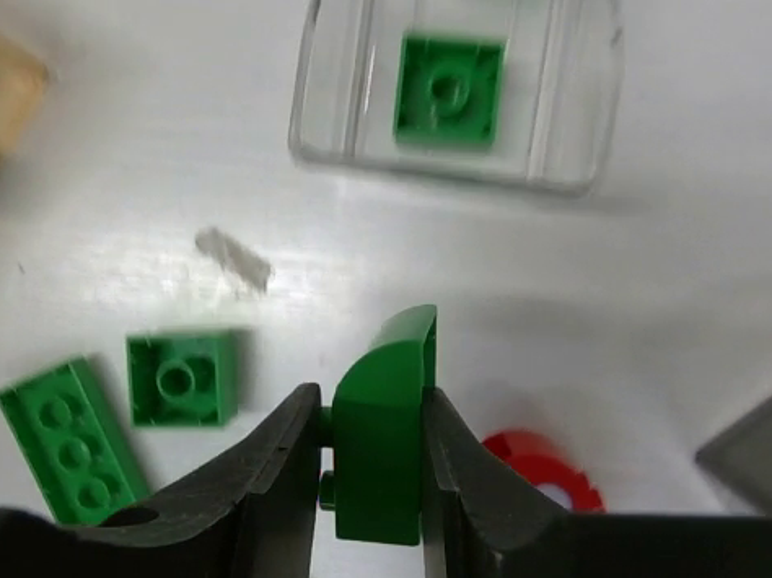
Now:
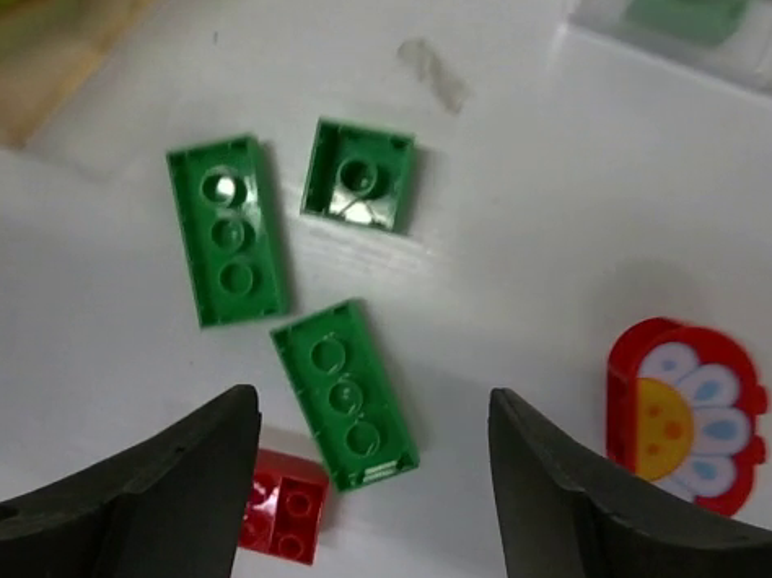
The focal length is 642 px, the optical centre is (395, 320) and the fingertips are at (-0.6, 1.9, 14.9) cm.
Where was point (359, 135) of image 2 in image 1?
[167, 345]
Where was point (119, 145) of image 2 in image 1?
out of view
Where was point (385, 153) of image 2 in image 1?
[196, 353]
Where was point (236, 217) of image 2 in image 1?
[78, 436]
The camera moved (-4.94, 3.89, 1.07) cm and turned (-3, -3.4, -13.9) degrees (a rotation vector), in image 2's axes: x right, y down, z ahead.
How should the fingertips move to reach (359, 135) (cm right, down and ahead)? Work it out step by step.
Match in image 1: (167, 345)
Lens distortion: small
With the camera's turn undone = (167, 345) rotated by (3, 3.4, 13.9) degrees = (213, 262)
Parallax in x = 213 - 359 = -146 px
Pixels from centre = 213 - 395 = -182 px
Depth = (focal length * move right - pixels from centre * move ahead) / parallax = (642 * (-4.94) - (-182) * 1.07) / (-146) = (-3171.48 - (-194.74)) / (-146) = -2976.74 / (-146) = 20.4 cm
Right of the camera = (x - centre x) * depth / focal length = (359 - 395) * 20.4 / 642 = -1.1 cm
Down from the camera = (y - centre y) * depth / focal length = (135 - 320) * 20.4 / 642 = -5.9 cm
From the fingertips = (right, down, depth) - fingertips = (-1.1, -5.9, 20.4) - (-0.6, 1.9, 14.9) = (-0.5, -7.8, 5.5) cm
Is that point where the fingertips would close? no
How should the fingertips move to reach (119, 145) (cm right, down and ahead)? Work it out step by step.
Match in image 1: out of view, so can't triangulate
Depth by eye: about 23.7 cm
Right of the camera = (x - centre x) * depth / focal length = (119 - 395) * 23.7 / 642 = -10.2 cm
Down from the camera = (y - centre y) * depth / focal length = (145 - 320) * 23.7 / 642 = -6.5 cm
From the fingertips = (right, down, depth) - fingertips = (-10.2, -6.5, 23.7) - (-0.6, 1.9, 14.9) = (-9.6, -8.4, 8.8) cm
Is that point where the fingertips would close? no
